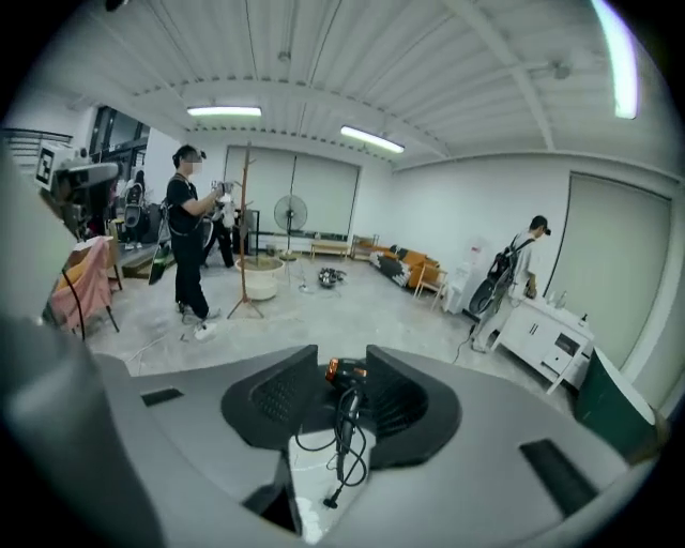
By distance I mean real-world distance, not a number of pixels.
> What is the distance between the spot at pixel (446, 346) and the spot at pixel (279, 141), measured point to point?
about 5.02 meters
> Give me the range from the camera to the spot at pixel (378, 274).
about 3.71 meters
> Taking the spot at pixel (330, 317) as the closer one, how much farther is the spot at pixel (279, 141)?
about 1.18 meters
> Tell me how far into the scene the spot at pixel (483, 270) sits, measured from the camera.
about 2.12 meters
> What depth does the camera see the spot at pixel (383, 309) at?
about 2.26 meters
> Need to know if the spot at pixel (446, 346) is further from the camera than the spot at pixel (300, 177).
no
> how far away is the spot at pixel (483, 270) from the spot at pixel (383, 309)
about 1.75 meters
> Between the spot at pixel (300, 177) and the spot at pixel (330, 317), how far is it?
about 3.47 meters
